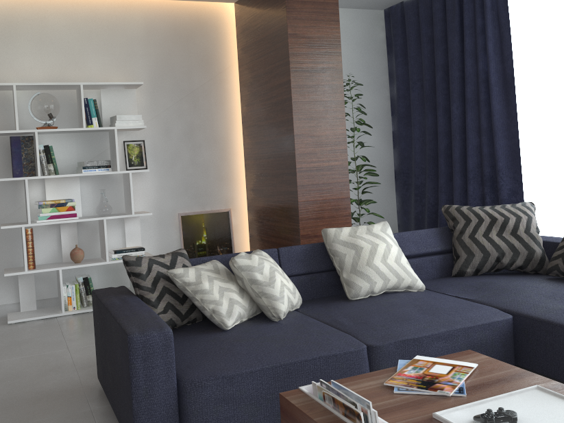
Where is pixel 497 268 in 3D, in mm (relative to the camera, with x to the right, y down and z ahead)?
(1327, 348, 3820)

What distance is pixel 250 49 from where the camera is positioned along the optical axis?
512cm

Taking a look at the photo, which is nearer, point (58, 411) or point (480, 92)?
point (58, 411)

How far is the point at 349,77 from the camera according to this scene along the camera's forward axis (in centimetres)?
590

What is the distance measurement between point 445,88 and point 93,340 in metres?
3.59

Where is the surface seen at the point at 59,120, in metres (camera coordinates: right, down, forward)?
(-1.83, -0.75, 4.90)

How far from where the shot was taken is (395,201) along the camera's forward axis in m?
6.20

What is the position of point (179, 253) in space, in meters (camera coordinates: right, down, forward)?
(-0.53, 0.22, 3.14)

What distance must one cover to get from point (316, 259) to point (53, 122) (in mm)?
2495

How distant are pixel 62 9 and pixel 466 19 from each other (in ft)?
11.0

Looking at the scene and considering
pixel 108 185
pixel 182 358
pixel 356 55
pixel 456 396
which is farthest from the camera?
pixel 356 55

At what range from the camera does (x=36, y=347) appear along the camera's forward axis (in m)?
3.90

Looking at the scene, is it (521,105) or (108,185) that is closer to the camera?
(521,105)

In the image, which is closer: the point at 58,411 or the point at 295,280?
the point at 58,411

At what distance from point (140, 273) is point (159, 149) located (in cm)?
253

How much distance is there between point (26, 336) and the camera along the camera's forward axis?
165 inches

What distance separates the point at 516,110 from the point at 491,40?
610mm

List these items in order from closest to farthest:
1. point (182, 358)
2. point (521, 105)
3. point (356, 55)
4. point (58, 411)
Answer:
point (182, 358) < point (58, 411) < point (521, 105) < point (356, 55)

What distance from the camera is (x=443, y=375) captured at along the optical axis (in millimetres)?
2071

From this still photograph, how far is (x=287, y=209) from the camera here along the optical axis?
4742 millimetres

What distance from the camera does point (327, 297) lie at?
138 inches

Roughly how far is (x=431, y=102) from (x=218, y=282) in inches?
132

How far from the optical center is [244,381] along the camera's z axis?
239 cm
